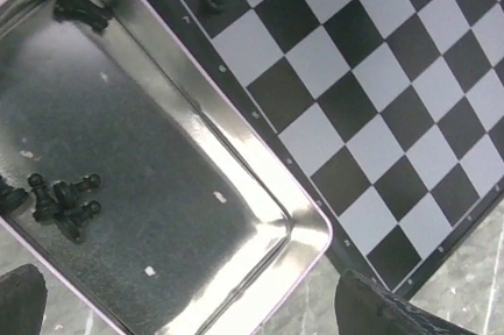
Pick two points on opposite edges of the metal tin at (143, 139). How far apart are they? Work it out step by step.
True span ≈ 12.6 cm
Endpoints: (31, 252), (207, 76)
Apparent span = √((207 - 31)² + (252 - 76)²) = 249 px
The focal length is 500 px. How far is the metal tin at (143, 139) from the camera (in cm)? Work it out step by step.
Distance = focal length · true span / apparent span = 500 · 12.6 / 249 = 25.3 cm
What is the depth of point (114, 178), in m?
0.275
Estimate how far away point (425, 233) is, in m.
0.328
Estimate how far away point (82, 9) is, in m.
0.257
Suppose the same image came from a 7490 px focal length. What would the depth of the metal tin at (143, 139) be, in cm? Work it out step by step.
Distance = focal length · true span / apparent span = 7490 · 12.6 / 249 = 379.0 cm
